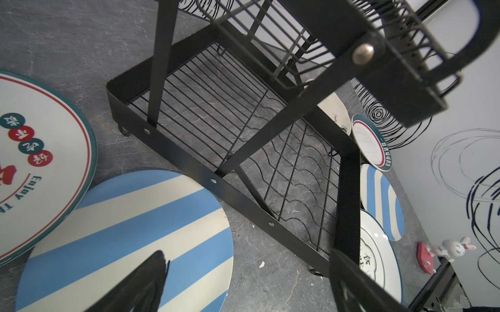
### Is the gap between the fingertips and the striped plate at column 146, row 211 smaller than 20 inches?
Yep.

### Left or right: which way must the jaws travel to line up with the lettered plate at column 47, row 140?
Left.

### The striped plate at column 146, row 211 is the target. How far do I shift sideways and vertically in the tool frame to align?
Left: 5.0 inches / down: 2.8 inches.

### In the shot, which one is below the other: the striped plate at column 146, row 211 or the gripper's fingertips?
The gripper's fingertips.

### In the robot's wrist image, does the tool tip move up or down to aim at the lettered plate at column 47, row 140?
Up.

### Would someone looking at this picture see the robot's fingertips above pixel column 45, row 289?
Yep.

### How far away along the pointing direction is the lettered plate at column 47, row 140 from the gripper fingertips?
5.0 inches.

